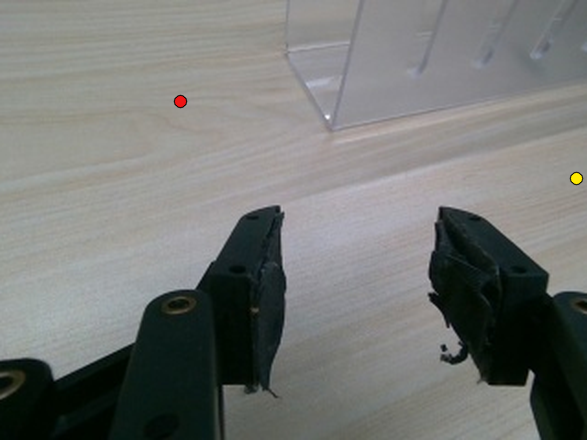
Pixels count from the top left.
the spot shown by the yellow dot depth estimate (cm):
19.4
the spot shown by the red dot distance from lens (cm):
19.7
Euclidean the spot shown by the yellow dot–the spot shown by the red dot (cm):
20.4
